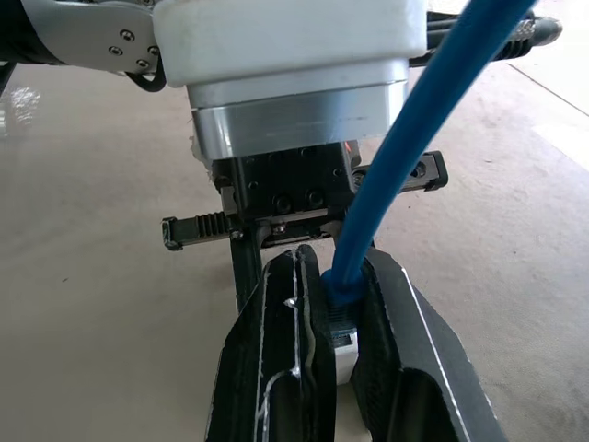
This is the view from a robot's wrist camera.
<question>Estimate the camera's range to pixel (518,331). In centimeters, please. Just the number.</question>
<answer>13.7</answer>
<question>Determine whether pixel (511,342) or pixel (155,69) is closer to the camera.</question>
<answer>pixel (511,342)</answer>
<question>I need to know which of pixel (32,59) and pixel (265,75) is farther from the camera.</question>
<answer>pixel (32,59)</answer>
